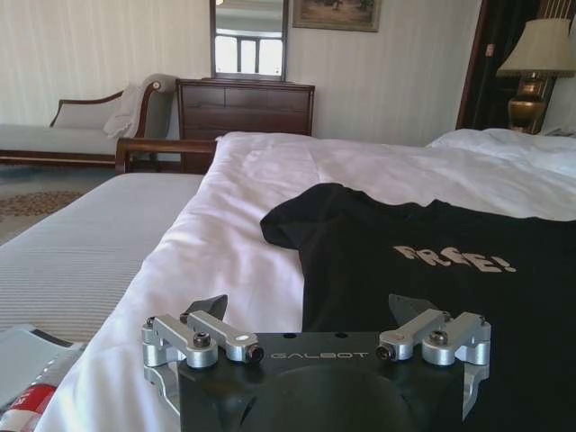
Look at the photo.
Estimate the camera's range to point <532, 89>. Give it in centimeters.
About 229.3 centimeters
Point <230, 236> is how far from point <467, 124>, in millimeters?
About 3626 millimeters
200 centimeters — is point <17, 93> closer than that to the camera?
No
